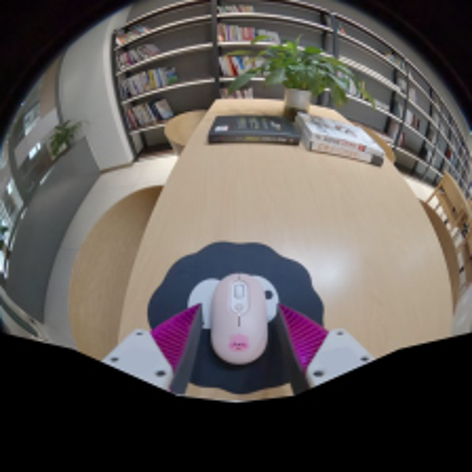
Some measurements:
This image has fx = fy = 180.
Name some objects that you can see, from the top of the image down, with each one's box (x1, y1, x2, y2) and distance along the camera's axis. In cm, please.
white book: [154, 99, 173, 120]; 152.1 cm
wooden chair: [164, 110, 206, 156]; 72.5 cm
white book: [295, 112, 384, 158]; 40.7 cm
black book: [209, 116, 301, 145]; 44.2 cm
white book: [301, 129, 384, 166]; 41.3 cm
dark mouse pad: [148, 242, 324, 394]; 22.4 cm

